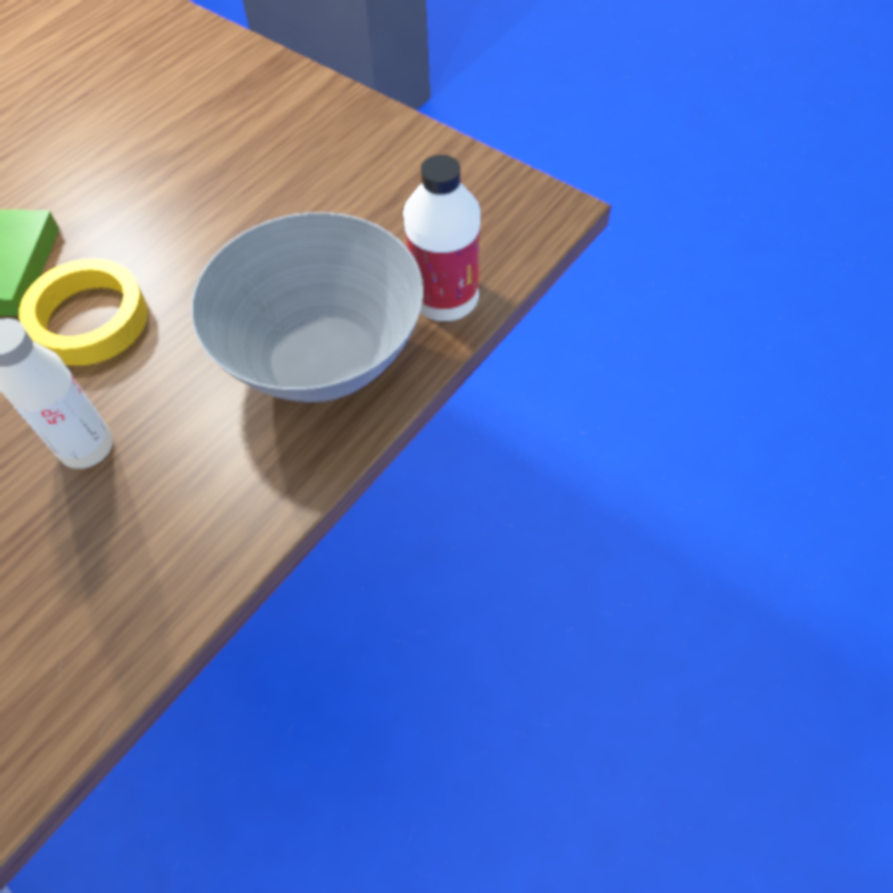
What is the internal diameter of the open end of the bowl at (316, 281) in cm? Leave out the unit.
17.4
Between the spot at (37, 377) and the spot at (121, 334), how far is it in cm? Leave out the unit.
14.4
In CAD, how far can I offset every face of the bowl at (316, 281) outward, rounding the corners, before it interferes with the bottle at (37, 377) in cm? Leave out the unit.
9.3
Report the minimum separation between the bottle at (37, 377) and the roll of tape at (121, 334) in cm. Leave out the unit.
5.9
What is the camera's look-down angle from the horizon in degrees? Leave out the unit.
59
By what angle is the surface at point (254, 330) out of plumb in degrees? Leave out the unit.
35
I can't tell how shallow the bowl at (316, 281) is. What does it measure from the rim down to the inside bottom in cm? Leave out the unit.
7.8
